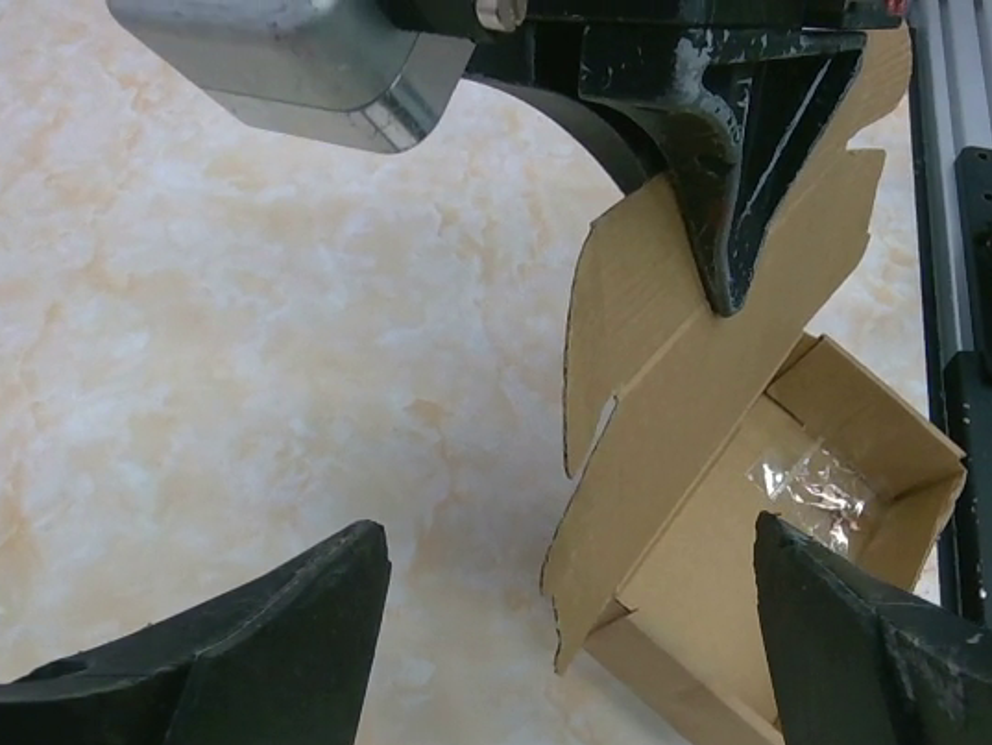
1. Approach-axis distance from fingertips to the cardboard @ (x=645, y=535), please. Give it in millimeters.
Looking down the gripper's axis, the fingertips are behind the cardboard @ (x=645, y=535) by 47 mm.
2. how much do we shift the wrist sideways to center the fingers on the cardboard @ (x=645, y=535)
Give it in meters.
The side-to-side move that centers the gripper on the cardboard @ (x=645, y=535) is 0.026 m to the right.
